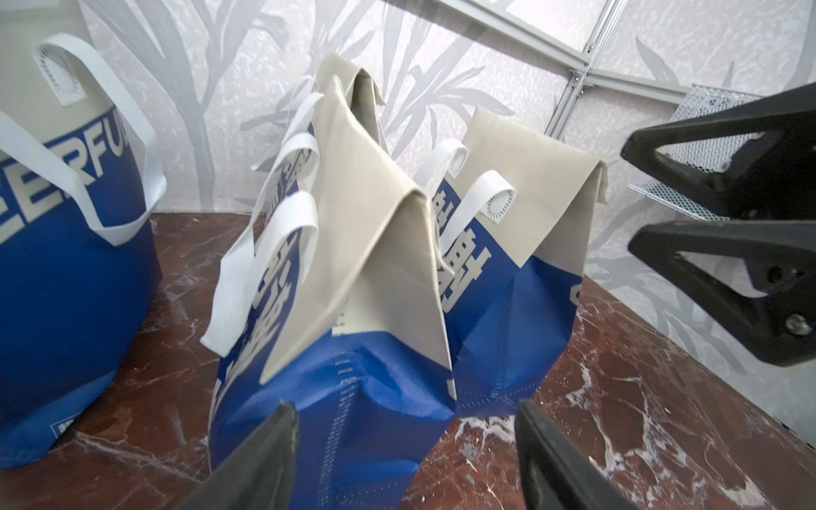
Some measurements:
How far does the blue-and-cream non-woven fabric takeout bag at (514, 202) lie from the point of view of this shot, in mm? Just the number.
215
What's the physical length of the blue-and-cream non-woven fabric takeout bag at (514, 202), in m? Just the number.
0.259
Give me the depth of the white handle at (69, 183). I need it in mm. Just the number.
162
